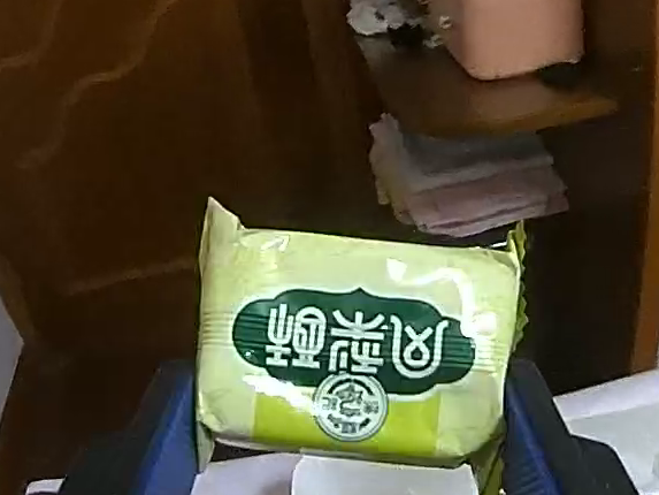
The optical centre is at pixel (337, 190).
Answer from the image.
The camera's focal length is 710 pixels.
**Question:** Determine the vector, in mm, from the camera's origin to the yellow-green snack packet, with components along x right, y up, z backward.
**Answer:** (2, -22, -110)

